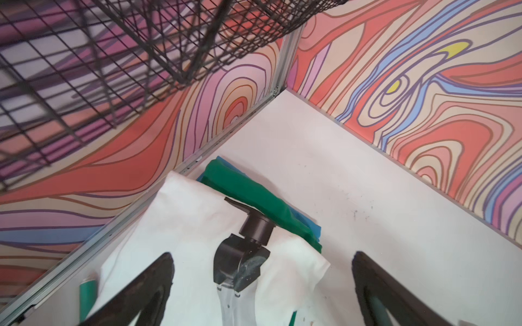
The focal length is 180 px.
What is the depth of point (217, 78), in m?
0.351
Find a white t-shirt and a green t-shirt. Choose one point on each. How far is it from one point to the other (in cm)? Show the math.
White t-shirt: at (181, 225), depth: about 23.2 cm
Green t-shirt: at (248, 192), depth: about 29.2 cm
Gap across the image: about 8.7 cm
Depth gap = 29.2 - 23.2 = 6.0 cm
Total distance = sqrt(gap across the image^2 + depth gap^2) = sqrt(8.7^2 + 6.0^2) = 10.6 cm
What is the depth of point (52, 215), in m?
0.238
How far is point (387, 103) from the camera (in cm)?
45.4
